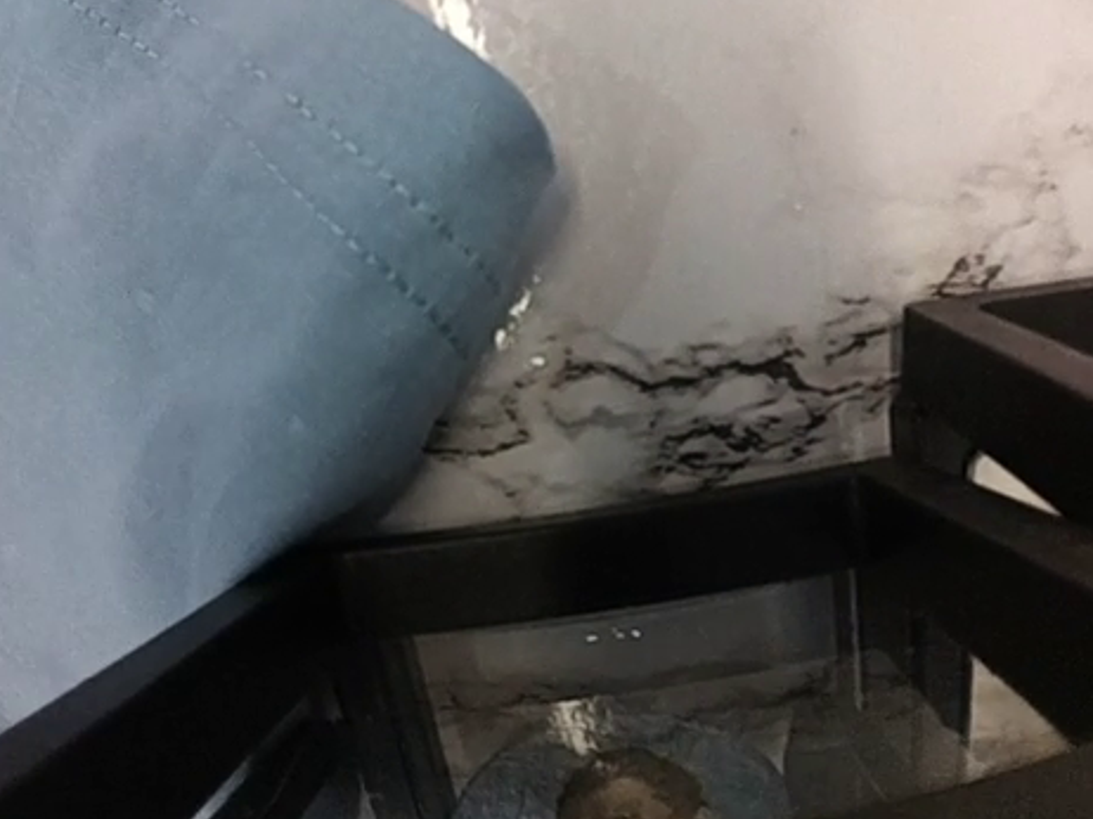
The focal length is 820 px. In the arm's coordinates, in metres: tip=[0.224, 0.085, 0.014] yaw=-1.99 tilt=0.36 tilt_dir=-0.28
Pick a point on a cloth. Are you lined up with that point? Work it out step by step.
Cloth: at (178, 207)
Where the gripper would land: (565, 753)
Offset right in the image ~ -0.045 m
Offset up in the image ~ 0.070 m
Image right, in the arm's axes = (cos(yaw), sin(yaw)) = (cos(-1.99), sin(-1.99)) = (-0.407, -0.913)
Image up, in the arm's axes = (-sin(yaw), cos(yaw)) = (0.913, -0.407)
Move = offset right * image right + offset up * image up = -0.045 * (-0.407, -0.913) + 0.070 * (0.913, -0.407) = (0.082, 0.013) m
New position = tip + move = (0.224, 0.085) + (0.082, 0.013) = (0.306, 0.098) m
Length of the move = sqrt(0.082**2 + 0.013**2) = 0.083 m
Lined up (within 0.02 m)? 0.083 >= 0.02, so no
